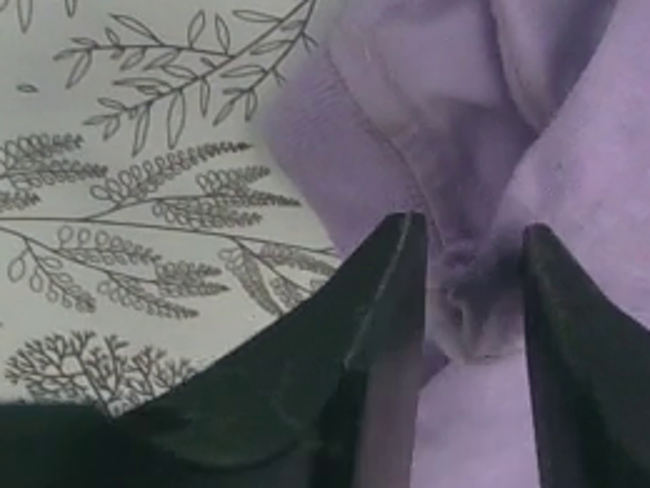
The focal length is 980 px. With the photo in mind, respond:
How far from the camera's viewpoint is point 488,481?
0.190 m

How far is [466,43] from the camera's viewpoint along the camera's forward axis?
15.1cm

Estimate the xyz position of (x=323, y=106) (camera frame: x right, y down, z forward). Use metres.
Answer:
(0.000, -0.023, 0.166)

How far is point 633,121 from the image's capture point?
14.8 cm

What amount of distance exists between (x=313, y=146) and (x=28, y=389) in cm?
7.4

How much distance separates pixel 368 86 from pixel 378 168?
0.017 meters

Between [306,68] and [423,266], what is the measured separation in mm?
39

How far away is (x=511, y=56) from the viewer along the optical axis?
0.483 ft

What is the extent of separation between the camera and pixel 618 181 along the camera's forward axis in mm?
152

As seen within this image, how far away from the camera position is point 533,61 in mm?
147

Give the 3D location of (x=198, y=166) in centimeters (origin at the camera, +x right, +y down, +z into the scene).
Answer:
(-2.2, -1.4, 17.7)

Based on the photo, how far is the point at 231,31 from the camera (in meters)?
0.166

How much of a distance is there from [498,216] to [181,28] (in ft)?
0.202

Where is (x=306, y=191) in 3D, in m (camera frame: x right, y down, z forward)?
(-0.003, -0.010, 0.177)

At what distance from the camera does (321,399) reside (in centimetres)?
9.1

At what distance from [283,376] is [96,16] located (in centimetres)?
9.4

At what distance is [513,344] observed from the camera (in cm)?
16.7
